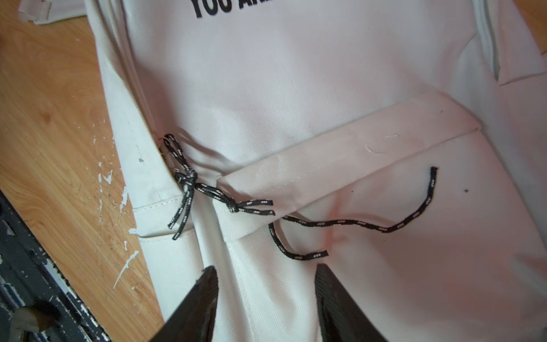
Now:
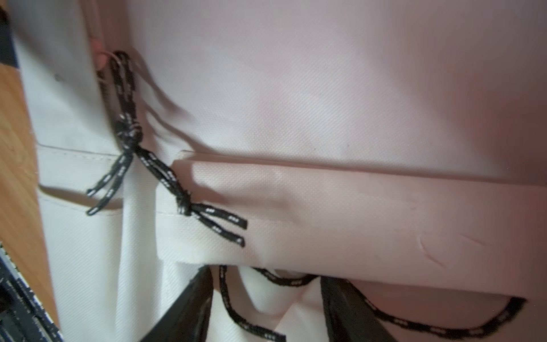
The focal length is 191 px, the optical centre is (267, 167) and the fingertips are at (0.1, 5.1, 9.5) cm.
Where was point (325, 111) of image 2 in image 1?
[289, 115]
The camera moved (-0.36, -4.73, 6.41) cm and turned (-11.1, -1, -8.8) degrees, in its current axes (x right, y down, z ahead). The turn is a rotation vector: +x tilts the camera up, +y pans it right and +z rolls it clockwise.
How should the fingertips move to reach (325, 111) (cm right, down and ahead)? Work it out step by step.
In image 1: (289, 115)
Lens distortion: small, but non-square pixels can throw off triangulation
Depth by eye ≈ 8.1 cm
Right of the camera ≈ 2.4 cm
Down from the camera ≈ -2.2 cm
From the fingertips = (right, down, depth) - fingertips = (2.4, -2.2, 8.1) - (0.1, 5.1, 9.5) = (2.3, -7.3, -1.4) cm
Would closing now pinch that exact spot? no
